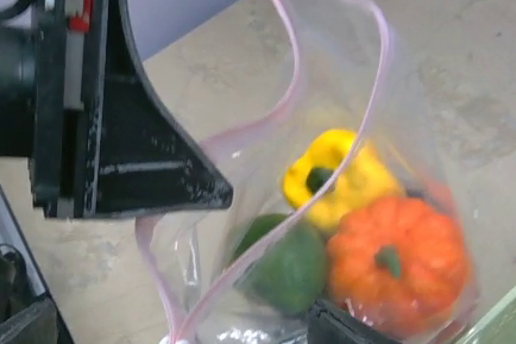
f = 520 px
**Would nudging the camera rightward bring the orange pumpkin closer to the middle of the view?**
yes

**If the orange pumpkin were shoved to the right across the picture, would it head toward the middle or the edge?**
the edge

